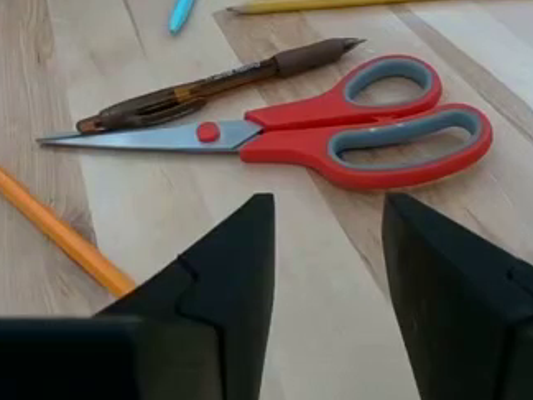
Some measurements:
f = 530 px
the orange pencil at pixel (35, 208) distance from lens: 0.22 m.
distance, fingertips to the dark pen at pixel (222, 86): 0.16 m.
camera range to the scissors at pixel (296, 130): 0.23 m.
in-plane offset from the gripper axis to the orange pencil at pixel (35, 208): Left: 0.11 m, then down: 0.05 m.
